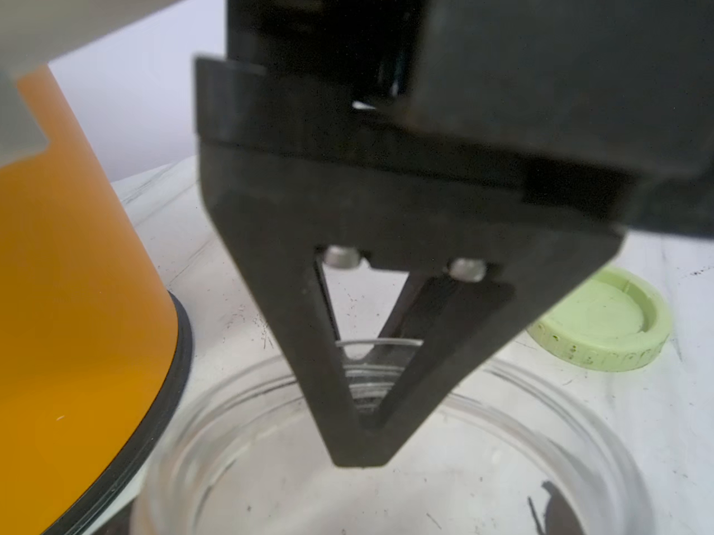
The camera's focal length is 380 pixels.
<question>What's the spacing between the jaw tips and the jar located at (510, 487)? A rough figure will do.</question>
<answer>10 cm</answer>
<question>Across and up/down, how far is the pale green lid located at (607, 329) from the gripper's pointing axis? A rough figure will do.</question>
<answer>right by 14 cm / down by 3 cm</answer>
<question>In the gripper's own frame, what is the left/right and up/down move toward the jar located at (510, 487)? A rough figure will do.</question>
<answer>right by 6 cm / down by 6 cm</answer>
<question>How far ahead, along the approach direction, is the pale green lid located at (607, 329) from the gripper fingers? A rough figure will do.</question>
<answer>13 cm</answer>
